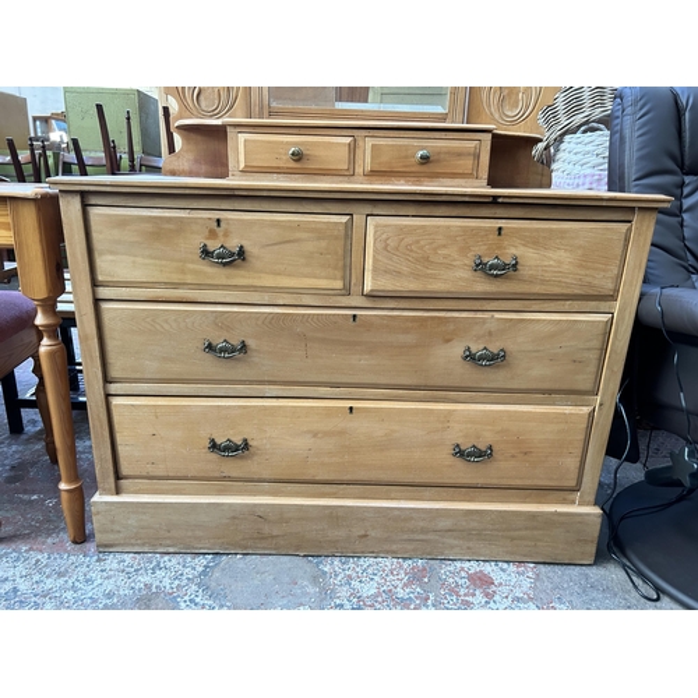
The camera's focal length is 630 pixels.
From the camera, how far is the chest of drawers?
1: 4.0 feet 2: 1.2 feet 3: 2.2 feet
1
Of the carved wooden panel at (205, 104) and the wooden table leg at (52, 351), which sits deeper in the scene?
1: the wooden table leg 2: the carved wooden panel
2
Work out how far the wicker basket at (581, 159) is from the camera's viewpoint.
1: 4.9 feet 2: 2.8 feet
1
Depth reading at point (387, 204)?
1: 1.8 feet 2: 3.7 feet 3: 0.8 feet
2
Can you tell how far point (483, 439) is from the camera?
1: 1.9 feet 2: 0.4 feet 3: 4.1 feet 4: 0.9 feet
3
